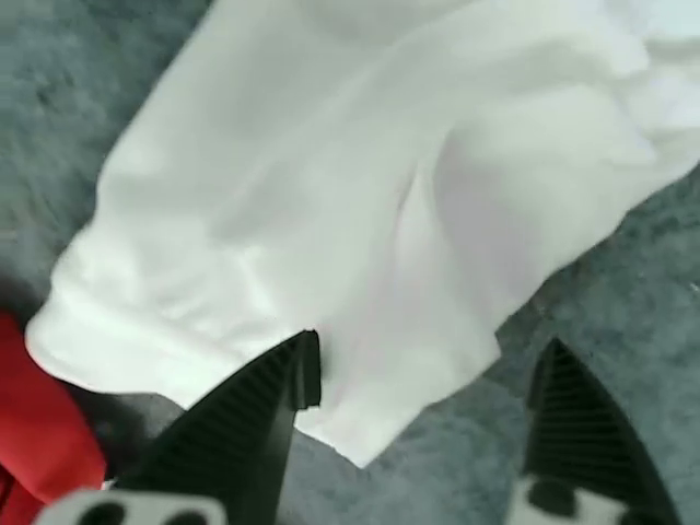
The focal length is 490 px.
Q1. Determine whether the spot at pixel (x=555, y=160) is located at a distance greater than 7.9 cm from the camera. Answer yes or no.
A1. yes

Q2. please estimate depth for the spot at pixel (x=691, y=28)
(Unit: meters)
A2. 0.130 m

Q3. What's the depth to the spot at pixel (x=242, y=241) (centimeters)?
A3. 13.1 cm

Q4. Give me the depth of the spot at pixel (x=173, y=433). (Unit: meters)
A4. 0.091 m

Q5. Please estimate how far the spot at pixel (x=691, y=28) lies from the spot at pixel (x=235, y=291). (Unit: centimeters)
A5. 14.1 cm

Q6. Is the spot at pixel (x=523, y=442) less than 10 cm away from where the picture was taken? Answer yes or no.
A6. no

